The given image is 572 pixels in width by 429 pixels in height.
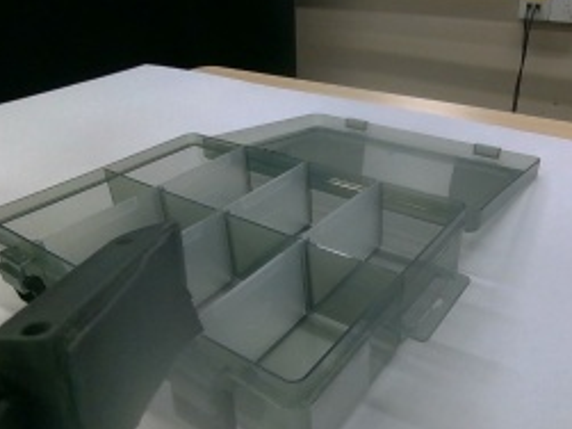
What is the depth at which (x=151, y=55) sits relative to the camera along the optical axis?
1304mm

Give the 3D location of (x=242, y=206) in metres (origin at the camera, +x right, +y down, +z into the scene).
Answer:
(-0.020, -0.004, 0.249)

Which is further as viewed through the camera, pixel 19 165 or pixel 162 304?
pixel 19 165

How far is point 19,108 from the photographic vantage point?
0.568 metres

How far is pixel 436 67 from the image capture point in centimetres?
149.1

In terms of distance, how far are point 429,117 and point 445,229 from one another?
0.871 feet

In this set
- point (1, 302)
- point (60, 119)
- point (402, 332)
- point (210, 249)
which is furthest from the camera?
point (60, 119)

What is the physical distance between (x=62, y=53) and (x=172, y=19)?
323 mm

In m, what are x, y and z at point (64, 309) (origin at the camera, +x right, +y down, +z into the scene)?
(-0.027, 0.012, 0.067)

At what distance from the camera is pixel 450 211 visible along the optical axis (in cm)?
22.8

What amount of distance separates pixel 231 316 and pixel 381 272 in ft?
0.191

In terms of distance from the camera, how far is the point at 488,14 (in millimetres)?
1329

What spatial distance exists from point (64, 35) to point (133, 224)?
3.310ft

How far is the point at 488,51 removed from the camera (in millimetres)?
1375

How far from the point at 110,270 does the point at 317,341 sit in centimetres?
15.2

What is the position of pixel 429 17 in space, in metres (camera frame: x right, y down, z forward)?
(0.430, -0.593, 1.432)

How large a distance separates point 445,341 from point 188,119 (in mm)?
355

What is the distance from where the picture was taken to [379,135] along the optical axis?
0.409m

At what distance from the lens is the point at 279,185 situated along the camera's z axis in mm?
268

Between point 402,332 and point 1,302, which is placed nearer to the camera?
point 402,332

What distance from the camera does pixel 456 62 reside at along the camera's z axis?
1.446 m

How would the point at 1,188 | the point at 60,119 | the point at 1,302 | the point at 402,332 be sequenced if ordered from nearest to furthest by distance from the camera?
the point at 402,332 < the point at 1,302 < the point at 1,188 < the point at 60,119

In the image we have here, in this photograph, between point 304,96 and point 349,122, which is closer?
point 349,122
